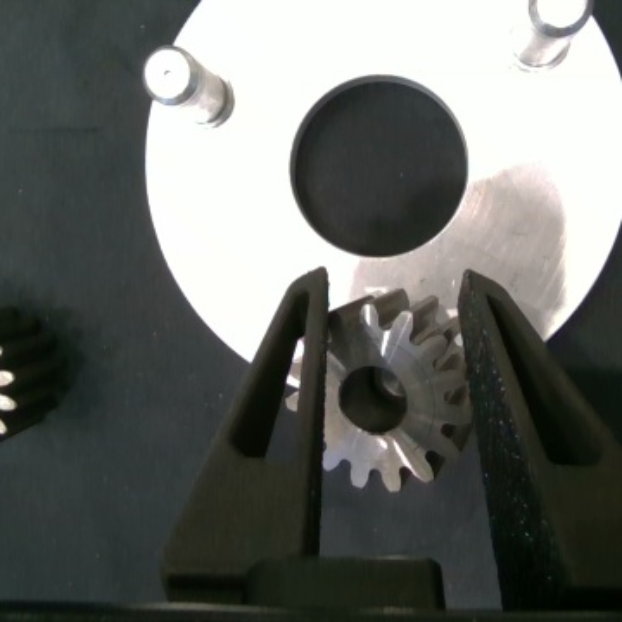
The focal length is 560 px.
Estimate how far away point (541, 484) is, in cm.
7.3
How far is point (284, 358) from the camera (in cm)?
9.7
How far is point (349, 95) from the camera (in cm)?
16.2
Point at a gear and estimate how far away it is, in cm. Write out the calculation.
Position in the image: (398, 394)
Endpoints: (394, 491), (401, 291)
Span in pixels = sqrt((401 - 394)^2 + (491 - 291)^2) = 200 px
Real span ≈ 4.6 cm
Depth = focal length * real span / span in pixels = 560 * 4.6 / 200 = 12.9 cm
